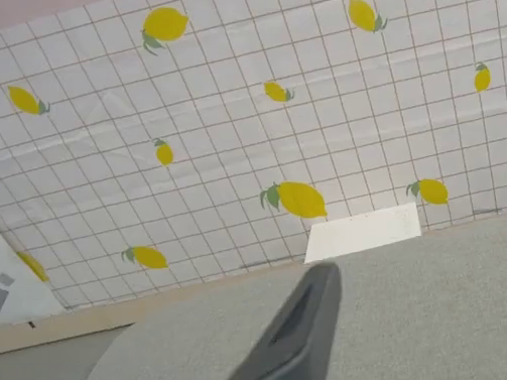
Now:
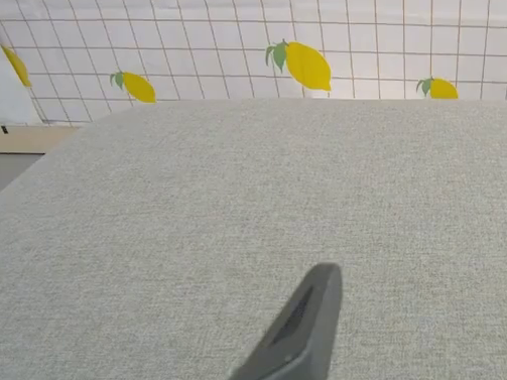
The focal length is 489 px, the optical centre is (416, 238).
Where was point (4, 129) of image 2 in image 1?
[31, 324]
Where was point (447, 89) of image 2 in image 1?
[435, 187]
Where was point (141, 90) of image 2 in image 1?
[152, 258]
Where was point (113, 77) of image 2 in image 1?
[124, 254]
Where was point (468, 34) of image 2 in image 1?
[442, 135]
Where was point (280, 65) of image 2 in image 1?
[276, 205]
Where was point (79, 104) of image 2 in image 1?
[96, 285]
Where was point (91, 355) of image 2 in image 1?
out of view
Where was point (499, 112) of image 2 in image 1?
[495, 244]
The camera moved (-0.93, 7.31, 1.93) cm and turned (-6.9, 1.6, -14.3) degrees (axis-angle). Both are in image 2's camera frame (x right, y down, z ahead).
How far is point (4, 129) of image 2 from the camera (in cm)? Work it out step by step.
Same point in image 1: (31, 324)
Lens distortion: too large to triangulate
Depth by eye ≈ 97.0 cm
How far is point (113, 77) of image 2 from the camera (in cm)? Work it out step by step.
Same point in image 1: (124, 254)
Lens distortion: small
Corrected for the turn = (124, 254) rotated by (6.9, -1.6, 14.3) degrees = (114, 119)
Parallax in y = 119 - 77 = 42 px
Pixels from centre = 119 - 238 = -119 px
Depth = (focal length × move down - pixels from centre × move ahead) / parallax = (489 × 7.31 - (-119) × 1.93) / 42 = (3574.59 - (-229.67)) / 42 = 3804.26 / 42 = 90.6 cm
